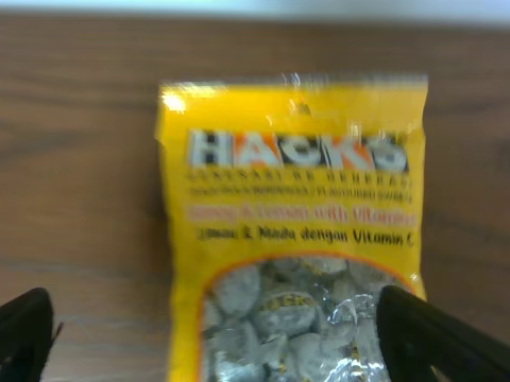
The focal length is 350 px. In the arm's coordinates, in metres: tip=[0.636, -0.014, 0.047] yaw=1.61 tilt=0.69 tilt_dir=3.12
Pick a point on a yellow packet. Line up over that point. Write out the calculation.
Yellow packet: at (293, 152)
Where the gripper would land: (205, 308)
Gap right in the picture ≈ 0.034 m
Gap up in the picture ≈ 0.058 m
Picture right, in the arm's axes = (cos(yaw), sin(yaw)) = (cos(1.61), sin(1.61)) = (-0.039, 0.999)
Picture up, in the arm's axes = (-sin(yaw), cos(yaw)) = (-0.999, -0.039)
Move = gap right · picture right + gap up · picture up = 0.034 · (-0.039, 0.999) + 0.058 · (-0.999, -0.039) = (-0.059, 0.032) m
Target = tip + move = (0.636, -0.014) + (-0.059, 0.032) = (0.577, 0.018) m
Distance to move = √((-0.059)² + 0.032²) = 0.067 m
Lined up to begin with (within 0.02 m)? 0.067 ≥ 0.02, so no
